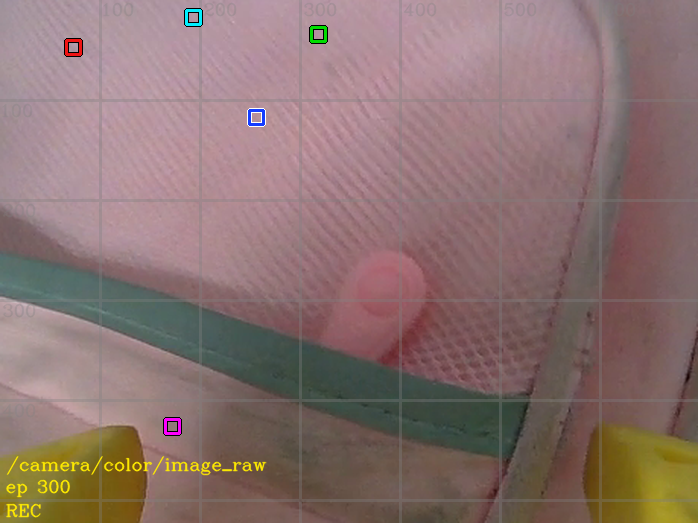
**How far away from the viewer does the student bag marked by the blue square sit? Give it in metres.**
The photo places the student bag marked by the blue square at a depth of 0.129 meters.

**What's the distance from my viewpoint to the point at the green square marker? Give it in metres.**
The point at the green square marker sits 0.130 meters from the camera.

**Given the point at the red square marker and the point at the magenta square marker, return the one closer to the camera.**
Between the point at the magenta square marker and the point at the red square marker, the nearer to the camera turns out to be the point at the magenta square marker.

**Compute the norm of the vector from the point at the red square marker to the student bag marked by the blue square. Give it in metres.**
A straight line from the point at the red square marker to the student bag marked by the blue square would be 0.059 meters long.

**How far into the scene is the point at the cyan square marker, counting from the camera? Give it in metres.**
The depth of the point at the cyan square marker is 0.142 meters.

